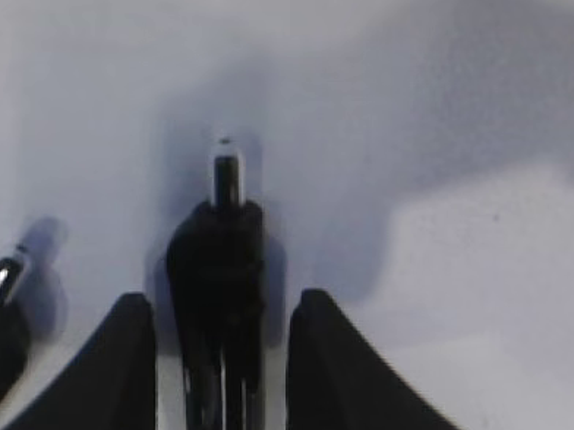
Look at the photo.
Report the point-to-point distance between the spot at pixel (215, 281) and the spot at pixel (321, 331). In millimeters, please.
20
How far from the camera would you say the spot at pixel (283, 35) is? In millimeters, please.
106
How far away from the viewer does the spot at pixel (338, 208) sit? In millimeters, please.
119
Does the spot at pixel (530, 161) sit beyond the 300 mm mark from the camera?
No.
